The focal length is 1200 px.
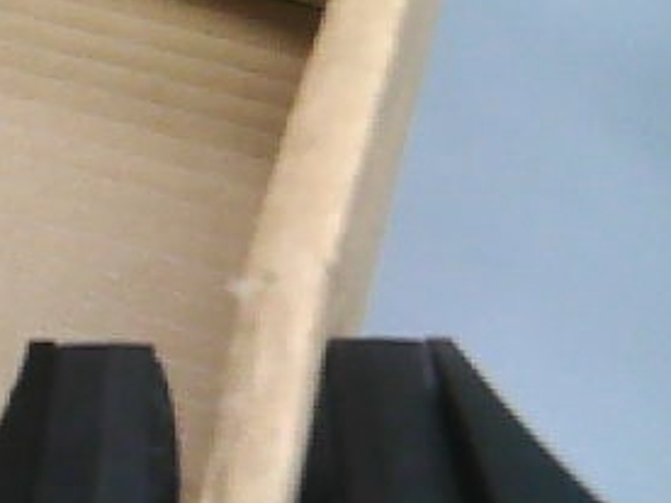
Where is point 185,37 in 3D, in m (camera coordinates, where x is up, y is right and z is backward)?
(0.058, -0.041, -0.323)

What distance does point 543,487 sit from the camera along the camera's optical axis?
0.09 m

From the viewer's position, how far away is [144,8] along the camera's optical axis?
1.056 feet

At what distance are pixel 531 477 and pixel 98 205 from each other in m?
0.22

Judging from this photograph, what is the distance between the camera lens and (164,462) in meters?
0.10

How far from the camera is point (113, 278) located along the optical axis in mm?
293

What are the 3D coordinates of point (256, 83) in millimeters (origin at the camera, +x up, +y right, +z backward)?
(45, -21, -318)

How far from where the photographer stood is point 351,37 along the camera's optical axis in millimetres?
119

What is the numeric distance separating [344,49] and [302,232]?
0.064ft

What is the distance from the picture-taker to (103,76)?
30.6 cm

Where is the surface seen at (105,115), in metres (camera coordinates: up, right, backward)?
(0.034, -0.059, -0.302)

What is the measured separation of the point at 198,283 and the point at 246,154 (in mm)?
36

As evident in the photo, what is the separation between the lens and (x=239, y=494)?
0.10m

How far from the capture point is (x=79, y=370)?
104 millimetres

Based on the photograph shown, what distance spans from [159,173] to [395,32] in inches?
7.73

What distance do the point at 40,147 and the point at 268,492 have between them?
214 mm

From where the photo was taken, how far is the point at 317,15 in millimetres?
341

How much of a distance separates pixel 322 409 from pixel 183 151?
8.46 inches
